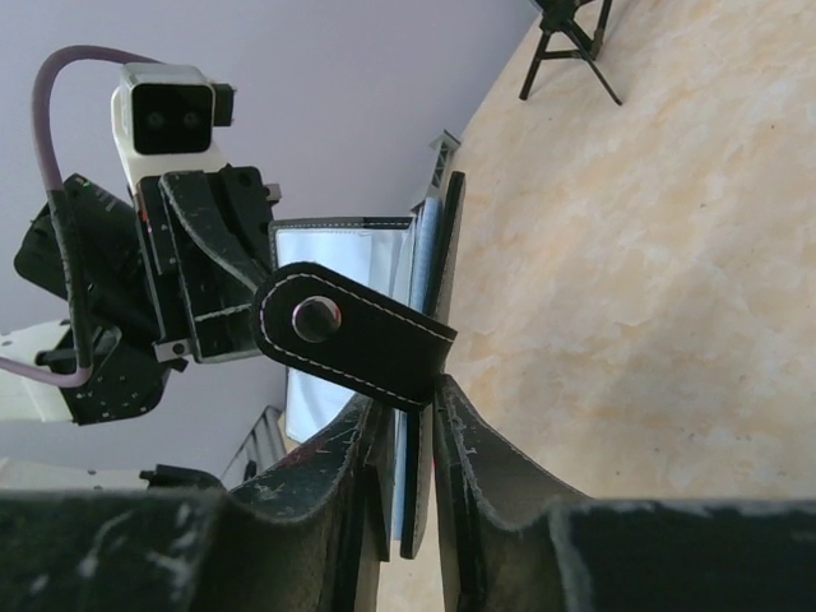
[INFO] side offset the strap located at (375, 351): 0.007 meters left
